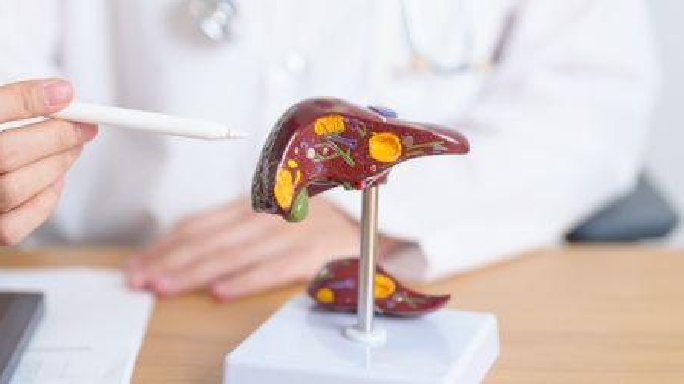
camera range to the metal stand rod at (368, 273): 86.2 cm
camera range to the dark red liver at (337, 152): 82.1 cm
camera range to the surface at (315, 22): 115.7 cm
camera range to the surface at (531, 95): 118.0 cm
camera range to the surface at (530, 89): 118.4 cm
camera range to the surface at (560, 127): 116.8 cm
